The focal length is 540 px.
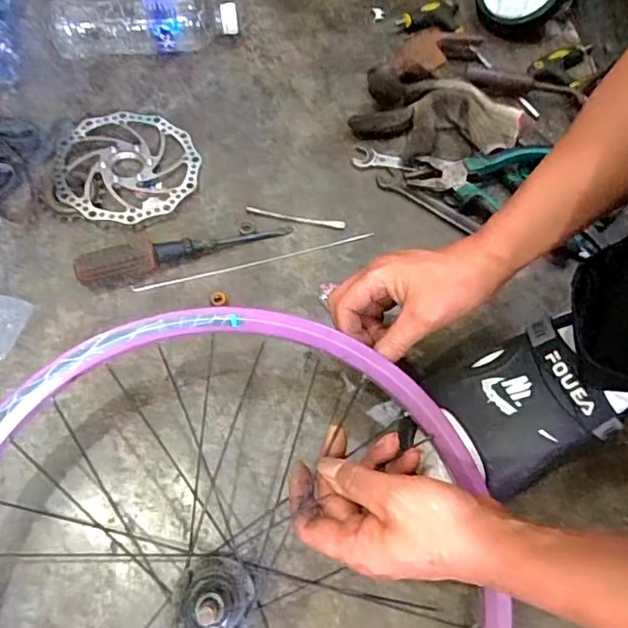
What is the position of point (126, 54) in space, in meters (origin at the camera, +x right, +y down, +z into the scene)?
(-0.226, -0.313, 0.660)

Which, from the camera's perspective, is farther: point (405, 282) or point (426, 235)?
point (426, 235)

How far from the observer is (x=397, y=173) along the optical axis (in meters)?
0.60

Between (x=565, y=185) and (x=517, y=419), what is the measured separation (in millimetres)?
179

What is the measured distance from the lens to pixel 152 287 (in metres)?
0.54

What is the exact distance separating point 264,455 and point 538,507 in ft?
0.79

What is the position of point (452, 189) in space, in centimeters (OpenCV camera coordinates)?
(14.7, -13.3, 58.1)

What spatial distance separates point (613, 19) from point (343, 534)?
2.175 feet

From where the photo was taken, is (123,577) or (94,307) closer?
(123,577)

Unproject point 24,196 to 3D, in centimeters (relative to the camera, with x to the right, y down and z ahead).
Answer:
(-30.3, -12.3, 57.3)

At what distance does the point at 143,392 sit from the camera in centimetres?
50.2

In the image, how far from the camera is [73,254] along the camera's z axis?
55.4cm

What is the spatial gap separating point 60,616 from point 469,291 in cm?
40.6

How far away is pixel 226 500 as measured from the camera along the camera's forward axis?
47.0 cm

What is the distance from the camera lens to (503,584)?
31.9 cm

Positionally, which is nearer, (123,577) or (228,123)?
(123,577)

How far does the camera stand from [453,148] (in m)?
0.64

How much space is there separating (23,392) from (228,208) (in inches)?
10.99

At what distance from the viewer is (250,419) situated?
1.619ft

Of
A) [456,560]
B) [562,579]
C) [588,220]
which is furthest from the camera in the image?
[588,220]

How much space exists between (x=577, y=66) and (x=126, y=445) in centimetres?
68.8

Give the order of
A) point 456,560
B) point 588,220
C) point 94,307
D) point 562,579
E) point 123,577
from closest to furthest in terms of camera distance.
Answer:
point 562,579 → point 456,560 → point 588,220 → point 123,577 → point 94,307

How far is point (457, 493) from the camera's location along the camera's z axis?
34.9cm
